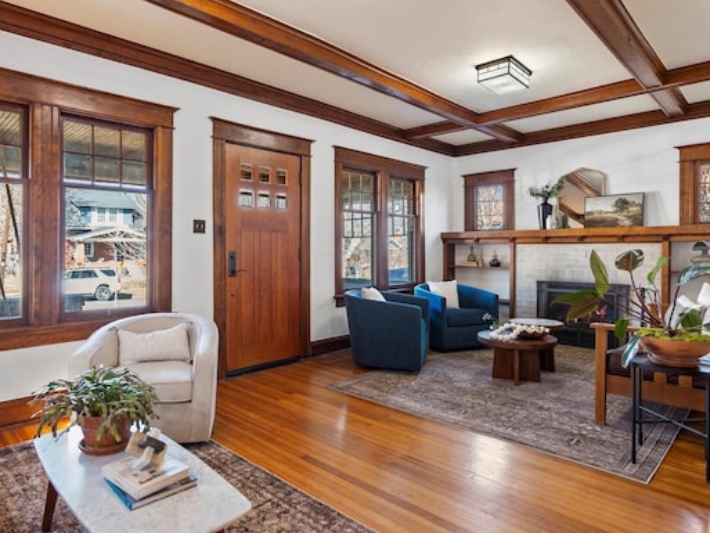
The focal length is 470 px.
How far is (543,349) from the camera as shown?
14.7 ft

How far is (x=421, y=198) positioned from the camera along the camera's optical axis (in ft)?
22.9

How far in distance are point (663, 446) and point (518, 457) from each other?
95 cm

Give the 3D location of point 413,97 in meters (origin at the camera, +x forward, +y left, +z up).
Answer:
(4.76, -0.58, 1.71)

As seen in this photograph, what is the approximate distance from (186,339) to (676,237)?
5.33 m

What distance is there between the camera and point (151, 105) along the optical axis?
382cm

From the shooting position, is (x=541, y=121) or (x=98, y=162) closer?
(x=98, y=162)

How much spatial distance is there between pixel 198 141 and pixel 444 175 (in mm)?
4390

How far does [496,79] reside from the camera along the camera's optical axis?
14.1 ft

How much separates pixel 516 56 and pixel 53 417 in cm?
420

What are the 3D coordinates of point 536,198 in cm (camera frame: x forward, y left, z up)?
(679, -253, 96)

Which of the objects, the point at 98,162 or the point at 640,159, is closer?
the point at 98,162

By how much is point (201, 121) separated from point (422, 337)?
2.91m

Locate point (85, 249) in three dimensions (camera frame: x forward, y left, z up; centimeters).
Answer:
(360, 213, 13)

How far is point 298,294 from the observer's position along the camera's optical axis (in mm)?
5190

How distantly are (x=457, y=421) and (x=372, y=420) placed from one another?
0.59 meters

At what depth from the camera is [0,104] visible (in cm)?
312

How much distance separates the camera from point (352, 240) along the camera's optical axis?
5966 millimetres

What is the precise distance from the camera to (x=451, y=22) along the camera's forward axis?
11.3 feet

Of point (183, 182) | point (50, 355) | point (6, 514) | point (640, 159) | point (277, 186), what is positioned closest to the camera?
point (6, 514)

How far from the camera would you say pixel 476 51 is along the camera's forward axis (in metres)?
3.97

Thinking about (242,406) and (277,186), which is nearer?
(242,406)

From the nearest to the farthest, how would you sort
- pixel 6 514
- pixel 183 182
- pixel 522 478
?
1. pixel 6 514
2. pixel 522 478
3. pixel 183 182
